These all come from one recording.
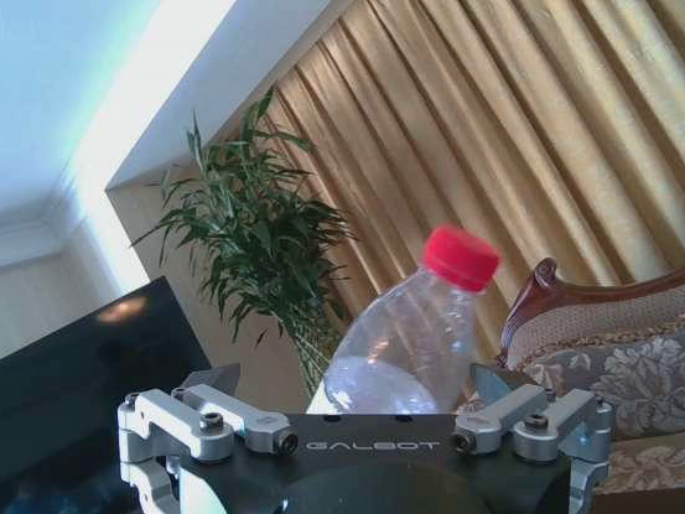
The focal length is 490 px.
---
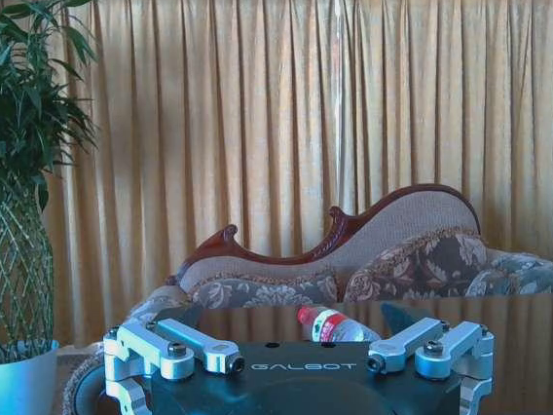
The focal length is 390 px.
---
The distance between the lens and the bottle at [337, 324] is 57 centimeters.
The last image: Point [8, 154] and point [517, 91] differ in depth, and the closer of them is point [8, 154].
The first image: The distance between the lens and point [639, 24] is 175 centimeters.
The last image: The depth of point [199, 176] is 252 centimeters.
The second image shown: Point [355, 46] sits 259 centimeters from the camera.
